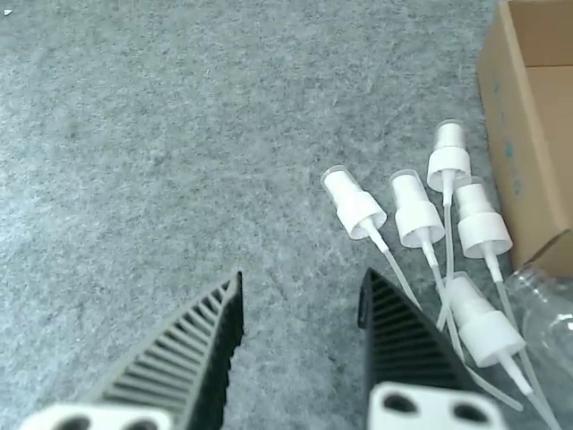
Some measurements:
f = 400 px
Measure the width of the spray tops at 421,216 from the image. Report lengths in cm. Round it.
2cm
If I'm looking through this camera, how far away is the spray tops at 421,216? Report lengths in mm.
193mm
